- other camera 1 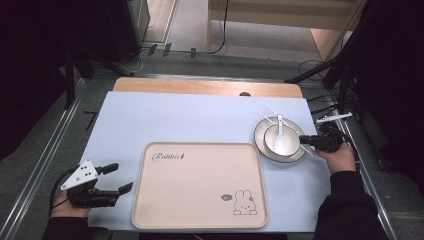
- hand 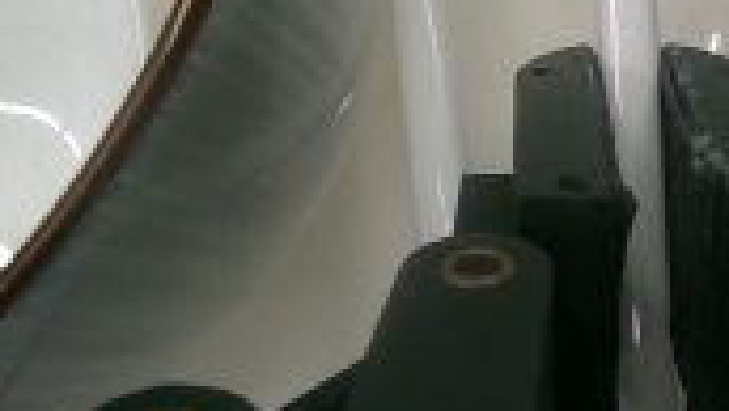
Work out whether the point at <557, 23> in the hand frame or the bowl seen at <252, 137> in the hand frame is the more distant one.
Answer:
The point at <557, 23> in the hand frame
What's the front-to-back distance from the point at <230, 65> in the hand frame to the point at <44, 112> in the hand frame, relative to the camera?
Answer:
About 5.7 centimetres
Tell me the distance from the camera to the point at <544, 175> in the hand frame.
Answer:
About 8.3 centimetres
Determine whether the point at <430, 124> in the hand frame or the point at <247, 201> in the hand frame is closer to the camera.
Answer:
The point at <247, 201> in the hand frame
